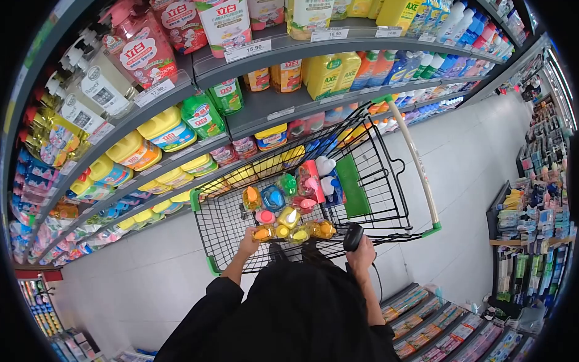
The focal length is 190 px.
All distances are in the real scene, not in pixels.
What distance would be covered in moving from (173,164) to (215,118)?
26.9 centimetres

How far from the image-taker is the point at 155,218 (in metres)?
1.189

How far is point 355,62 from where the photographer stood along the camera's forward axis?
0.507 metres

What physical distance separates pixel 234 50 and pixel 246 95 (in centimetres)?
36.9

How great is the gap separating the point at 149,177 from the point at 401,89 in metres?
1.246

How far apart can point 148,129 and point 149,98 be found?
194 mm

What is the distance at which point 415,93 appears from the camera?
0.950 m

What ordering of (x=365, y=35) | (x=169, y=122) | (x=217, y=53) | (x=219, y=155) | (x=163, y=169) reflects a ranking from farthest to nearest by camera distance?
(x=219, y=155) → (x=163, y=169) → (x=169, y=122) → (x=365, y=35) → (x=217, y=53)

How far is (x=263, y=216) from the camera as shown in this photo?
0.757 m

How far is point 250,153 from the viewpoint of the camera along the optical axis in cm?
94.4

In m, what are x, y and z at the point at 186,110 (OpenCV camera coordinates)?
(-0.300, -0.203, 0.464)

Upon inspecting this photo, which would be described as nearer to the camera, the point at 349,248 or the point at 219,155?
the point at 349,248

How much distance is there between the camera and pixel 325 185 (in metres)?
0.874

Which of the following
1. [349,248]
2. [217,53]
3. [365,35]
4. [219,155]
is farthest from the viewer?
[219,155]

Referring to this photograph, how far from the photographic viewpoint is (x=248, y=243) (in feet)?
2.233

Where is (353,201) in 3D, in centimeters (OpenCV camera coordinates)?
(28.2, 9.3, 80.3)

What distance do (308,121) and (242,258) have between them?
66.5 centimetres

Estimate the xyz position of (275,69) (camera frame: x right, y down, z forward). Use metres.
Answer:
(-0.049, -0.373, 0.558)

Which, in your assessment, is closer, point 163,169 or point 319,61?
point 319,61

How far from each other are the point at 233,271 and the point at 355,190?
1.883ft

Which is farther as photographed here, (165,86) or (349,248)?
(349,248)

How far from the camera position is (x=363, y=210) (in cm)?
75.5

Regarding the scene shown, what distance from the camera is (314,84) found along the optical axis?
604mm
